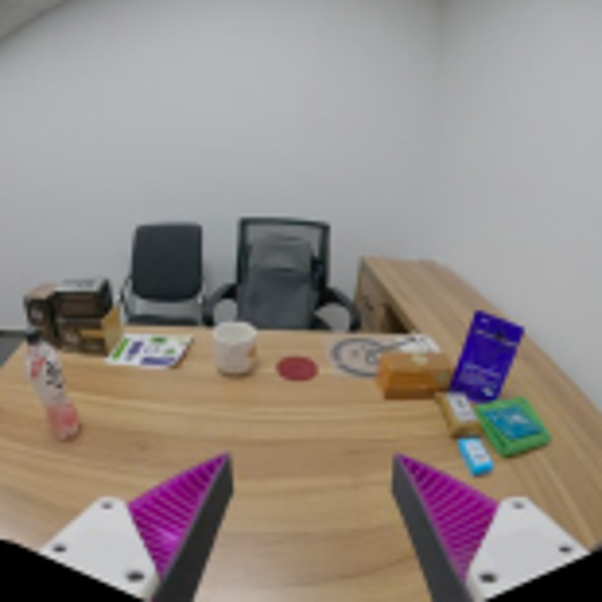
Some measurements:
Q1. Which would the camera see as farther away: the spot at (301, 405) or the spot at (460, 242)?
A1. spot at (460, 242)

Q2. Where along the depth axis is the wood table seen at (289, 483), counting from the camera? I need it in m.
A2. 0.46

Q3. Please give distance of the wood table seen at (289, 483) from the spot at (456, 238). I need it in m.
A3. 1.49

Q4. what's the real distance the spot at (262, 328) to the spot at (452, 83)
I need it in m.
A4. 1.66

